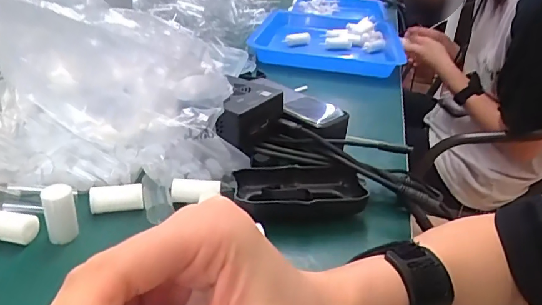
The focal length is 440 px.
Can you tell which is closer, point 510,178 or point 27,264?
point 27,264

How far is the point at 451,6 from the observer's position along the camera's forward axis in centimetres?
145.0

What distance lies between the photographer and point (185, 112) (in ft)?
1.051

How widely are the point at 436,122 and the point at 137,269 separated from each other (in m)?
1.110

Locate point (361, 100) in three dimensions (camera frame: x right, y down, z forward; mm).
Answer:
(129, -75, 625)

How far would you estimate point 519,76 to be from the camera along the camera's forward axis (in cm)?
81.0

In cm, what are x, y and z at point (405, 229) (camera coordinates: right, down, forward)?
(11.4, 6.5, 37.1)

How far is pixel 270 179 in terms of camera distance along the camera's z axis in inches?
15.14

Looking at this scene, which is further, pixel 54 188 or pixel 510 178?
pixel 510 178

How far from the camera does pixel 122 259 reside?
0.126 metres

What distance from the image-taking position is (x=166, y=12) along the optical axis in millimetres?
719

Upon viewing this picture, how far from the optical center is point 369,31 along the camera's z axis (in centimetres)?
89.0

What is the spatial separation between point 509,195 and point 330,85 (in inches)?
22.38

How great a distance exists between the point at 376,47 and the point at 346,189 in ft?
1.716

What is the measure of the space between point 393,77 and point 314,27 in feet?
1.037

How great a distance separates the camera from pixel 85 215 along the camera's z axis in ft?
1.133

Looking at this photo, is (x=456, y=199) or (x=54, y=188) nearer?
(x=54, y=188)

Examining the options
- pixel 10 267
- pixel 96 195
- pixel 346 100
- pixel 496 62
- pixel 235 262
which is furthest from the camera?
pixel 496 62

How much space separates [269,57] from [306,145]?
1.137 ft

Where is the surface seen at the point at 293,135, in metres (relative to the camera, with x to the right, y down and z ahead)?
(0.021, -0.015, 0.408)

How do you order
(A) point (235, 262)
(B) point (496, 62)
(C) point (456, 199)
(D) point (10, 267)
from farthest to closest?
(C) point (456, 199), (B) point (496, 62), (D) point (10, 267), (A) point (235, 262)

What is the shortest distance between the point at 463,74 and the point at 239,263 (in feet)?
3.266

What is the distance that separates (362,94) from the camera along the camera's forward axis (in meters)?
0.640
